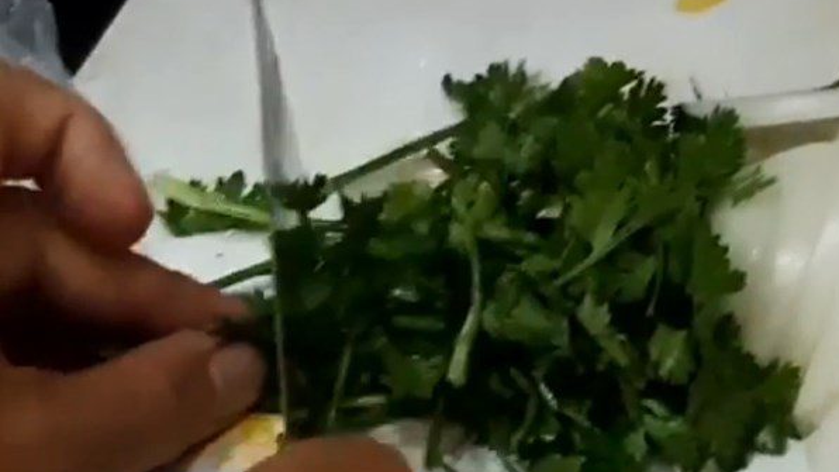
Input: What's the camera's distance to the cilantro stem at x=469, y=323? In meters, please. Round it.
Output: 0.54 m
Input: What depth does the camera see the metal knife at? In meters, please. Round it.
Output: 0.59 m
Input: Camera distance of the surface at x=407, y=410? In meters, please. Round it.
Output: 0.55 m
Input: Where along the depth axis is the surface at x=413, y=305, counting from the camera? In meters, please. Round it.
Output: 0.55 m
Input: Roughly how far is the cilantro stem at x=469, y=323 from the surface at x=672, y=195 in the actual scene? In meters, please. Round it.
Output: 0.05 m
Input: What is the distance between the camera and the surface at x=672, y=195? In meters, please. Round it.
Output: 0.54 m
Input: So is the surface at x=742, y=452 further from the camera than 0.2 m, would you say?
Output: yes
